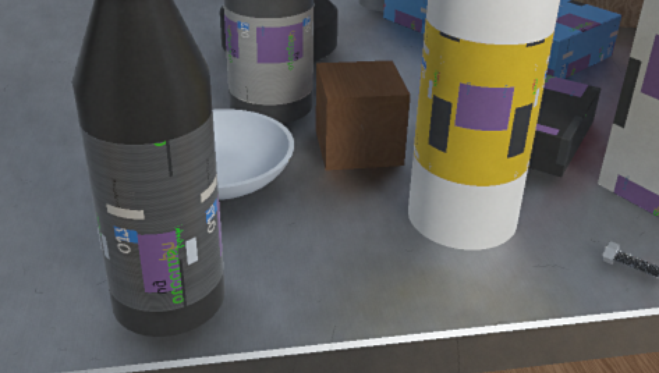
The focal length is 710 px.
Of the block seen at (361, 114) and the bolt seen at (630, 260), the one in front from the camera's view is the bolt.
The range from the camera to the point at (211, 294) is 32.2 centimetres.
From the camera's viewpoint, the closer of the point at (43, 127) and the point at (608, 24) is the point at (43, 127).
